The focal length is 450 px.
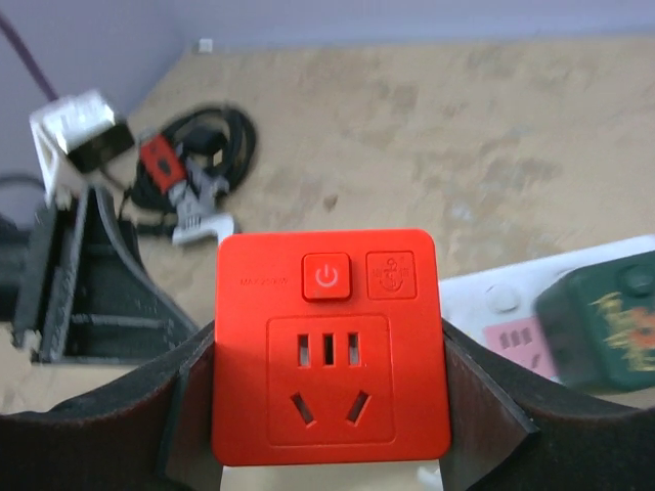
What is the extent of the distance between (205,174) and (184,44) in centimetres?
39.7

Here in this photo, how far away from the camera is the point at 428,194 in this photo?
15.47 inches

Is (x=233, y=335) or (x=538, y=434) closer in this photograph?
(x=538, y=434)

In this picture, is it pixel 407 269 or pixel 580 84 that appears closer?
pixel 407 269

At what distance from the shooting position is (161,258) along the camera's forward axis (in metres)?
0.463

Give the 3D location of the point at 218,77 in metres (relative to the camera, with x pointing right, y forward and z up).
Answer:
(-0.158, 0.651, 0.244)

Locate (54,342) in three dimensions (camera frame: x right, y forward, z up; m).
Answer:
(-0.135, 0.221, -0.048)

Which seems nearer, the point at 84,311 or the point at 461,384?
the point at 461,384

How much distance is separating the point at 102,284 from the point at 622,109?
421 millimetres

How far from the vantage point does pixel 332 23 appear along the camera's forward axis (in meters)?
0.607

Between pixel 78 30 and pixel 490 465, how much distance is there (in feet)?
2.442

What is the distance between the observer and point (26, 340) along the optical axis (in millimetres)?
219

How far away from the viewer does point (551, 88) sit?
1.368 ft

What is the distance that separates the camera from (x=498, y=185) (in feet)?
1.223

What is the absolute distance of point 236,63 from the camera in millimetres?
657

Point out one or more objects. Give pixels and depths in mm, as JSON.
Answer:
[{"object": "red plug cube", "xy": [331, 348], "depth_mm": 112}]

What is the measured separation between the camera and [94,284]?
0.802 feet

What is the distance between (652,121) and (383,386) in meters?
0.381
